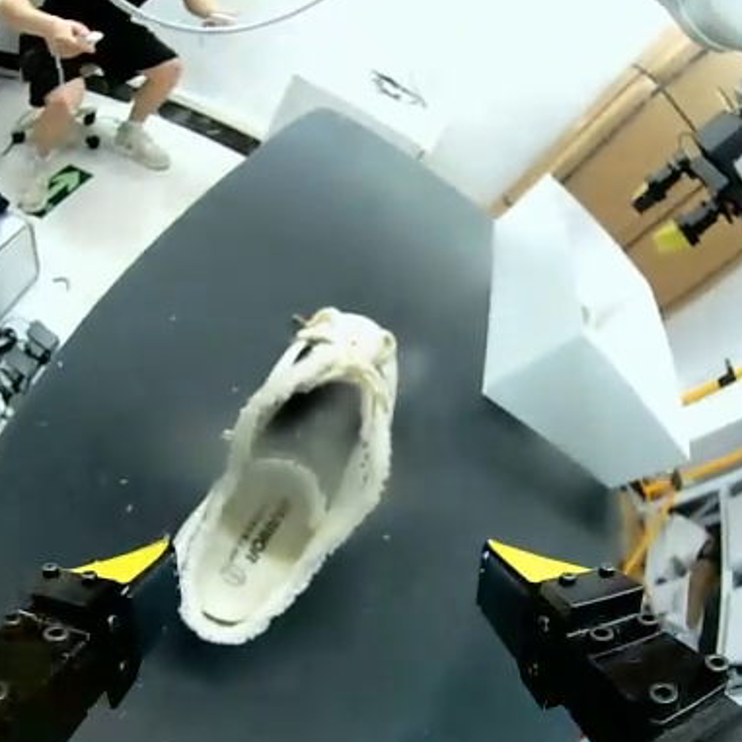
the sneaker at (283, 480) real width	8.4 cm
viewer distance to the shoebox at (575, 333)	32.8 cm
the sneaker at (283, 480) distance from viewpoint	26.5 cm
